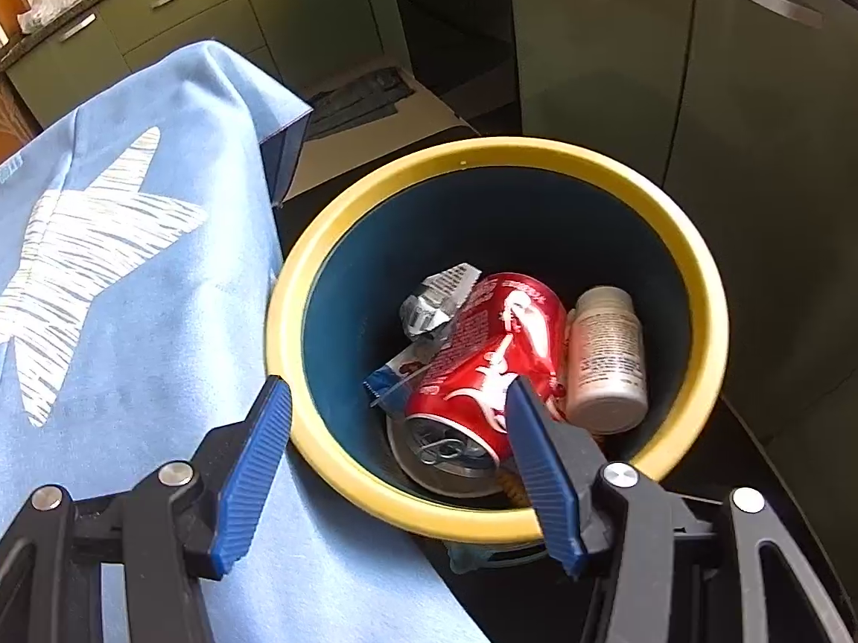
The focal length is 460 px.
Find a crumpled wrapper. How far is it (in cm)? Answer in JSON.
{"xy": [436, 300], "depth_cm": 29.2}
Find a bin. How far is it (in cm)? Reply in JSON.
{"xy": [326, 456], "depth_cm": 18.1}
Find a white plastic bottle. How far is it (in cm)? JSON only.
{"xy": [607, 359], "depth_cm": 22.7}
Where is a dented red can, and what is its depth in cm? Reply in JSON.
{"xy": [488, 359], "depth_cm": 22.1}
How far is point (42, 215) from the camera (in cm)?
28.6
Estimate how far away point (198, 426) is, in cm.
15.4
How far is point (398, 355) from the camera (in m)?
0.349
